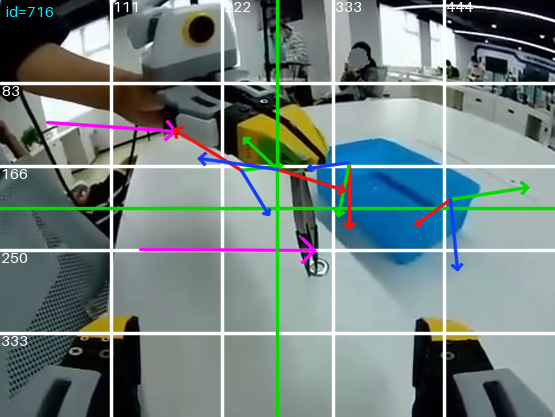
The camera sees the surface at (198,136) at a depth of 15.2cm.
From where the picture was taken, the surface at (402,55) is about 418.9cm away.
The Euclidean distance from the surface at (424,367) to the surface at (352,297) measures 11.2cm.
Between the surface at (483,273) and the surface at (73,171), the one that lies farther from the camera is the surface at (73,171).
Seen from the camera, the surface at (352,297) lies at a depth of 17.6cm.
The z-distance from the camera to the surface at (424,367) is 6.4cm.
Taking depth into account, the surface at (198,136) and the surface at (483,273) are 26.3cm apart.
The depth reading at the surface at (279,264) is 21.4cm.
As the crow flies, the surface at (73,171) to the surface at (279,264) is 433.6cm.
